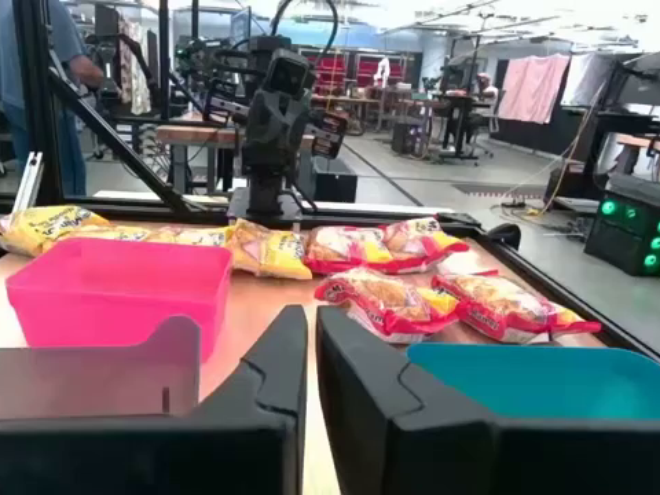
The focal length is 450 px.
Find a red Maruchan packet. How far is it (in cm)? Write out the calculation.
Pixel: (396, 308)
Edges: (320, 286), (444, 326)
Span in the image = sqrt((444 - 320)^2 + (326 - 286)^2) = 130 px
Real span ≈ 13.0 cm
Depth = focal length * real span / span in the image = 450 * 13.0 / 130 = 45.0 cm
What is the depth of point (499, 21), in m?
4.52
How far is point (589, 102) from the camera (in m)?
3.80
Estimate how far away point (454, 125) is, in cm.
542.4
